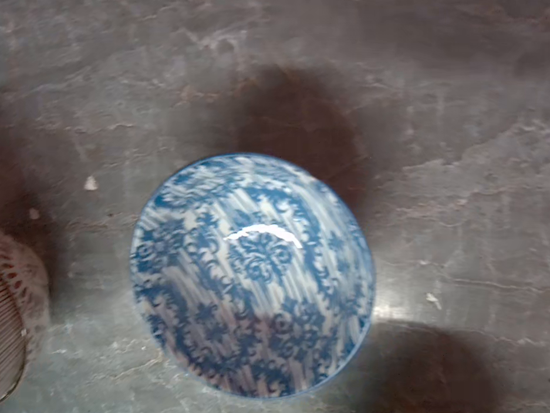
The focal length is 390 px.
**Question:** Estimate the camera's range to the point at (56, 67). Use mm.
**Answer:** 243 mm.

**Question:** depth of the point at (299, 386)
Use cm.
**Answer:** 19 cm.

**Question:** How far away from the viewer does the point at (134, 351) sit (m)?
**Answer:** 0.28 m.

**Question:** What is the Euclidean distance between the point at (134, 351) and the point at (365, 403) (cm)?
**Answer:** 16 cm.

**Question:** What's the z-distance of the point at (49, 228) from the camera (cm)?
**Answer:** 27 cm.

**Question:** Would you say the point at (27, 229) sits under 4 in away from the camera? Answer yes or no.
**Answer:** No.

